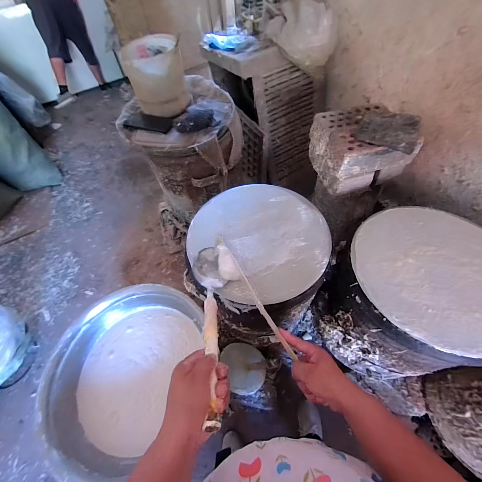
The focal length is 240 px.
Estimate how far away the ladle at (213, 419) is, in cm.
42.7
